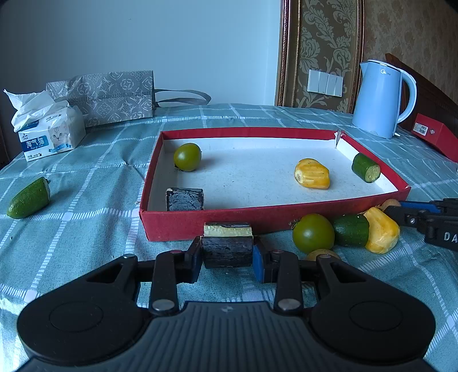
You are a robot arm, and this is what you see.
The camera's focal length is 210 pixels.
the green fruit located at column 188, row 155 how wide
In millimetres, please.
It's about 34 millimetres across.
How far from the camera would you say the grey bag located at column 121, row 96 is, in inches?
It's 16.8 inches away.
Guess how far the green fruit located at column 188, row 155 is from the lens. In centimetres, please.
25.2 centimetres.
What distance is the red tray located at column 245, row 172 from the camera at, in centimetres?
Maybe 27.2 centimetres.
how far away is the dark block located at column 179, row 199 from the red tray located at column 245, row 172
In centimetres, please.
My estimate is 12.6 centimetres.
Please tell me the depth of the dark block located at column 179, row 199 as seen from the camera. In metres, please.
About 0.165 metres.
